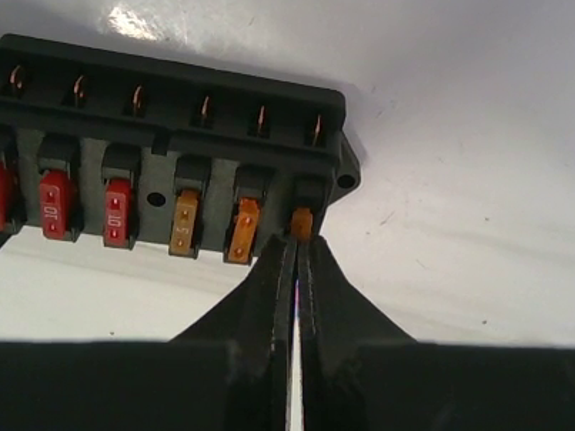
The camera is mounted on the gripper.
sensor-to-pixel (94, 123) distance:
13.9 cm
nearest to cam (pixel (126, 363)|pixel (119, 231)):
Pixel (126, 363)
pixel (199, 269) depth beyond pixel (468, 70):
6.0 cm
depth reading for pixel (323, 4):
13.8 cm
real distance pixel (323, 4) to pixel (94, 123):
6.4 cm
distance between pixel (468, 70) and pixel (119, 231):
10.3 cm
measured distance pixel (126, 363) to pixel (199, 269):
17.7 cm
